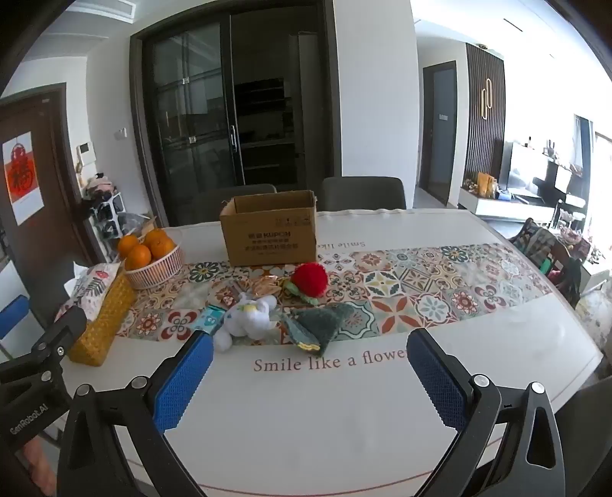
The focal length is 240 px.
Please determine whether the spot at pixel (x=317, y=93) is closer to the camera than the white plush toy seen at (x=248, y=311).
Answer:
no
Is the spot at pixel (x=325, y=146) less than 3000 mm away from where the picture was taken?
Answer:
yes
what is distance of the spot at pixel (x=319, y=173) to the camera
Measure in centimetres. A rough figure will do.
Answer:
The spot at pixel (x=319, y=173) appears at a camera distance of 183 cm.
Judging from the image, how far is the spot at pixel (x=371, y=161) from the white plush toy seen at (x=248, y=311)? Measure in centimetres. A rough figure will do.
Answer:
Measured point to point, the spot at pixel (x=371, y=161) and the white plush toy seen at (x=248, y=311) are 152 cm apart.
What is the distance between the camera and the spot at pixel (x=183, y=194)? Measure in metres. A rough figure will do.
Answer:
The spot at pixel (x=183, y=194) sits 1.72 m from the camera.
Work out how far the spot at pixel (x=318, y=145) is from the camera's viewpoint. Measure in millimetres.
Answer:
Measured from the camera, the spot at pixel (x=318, y=145) is 1685 mm away.
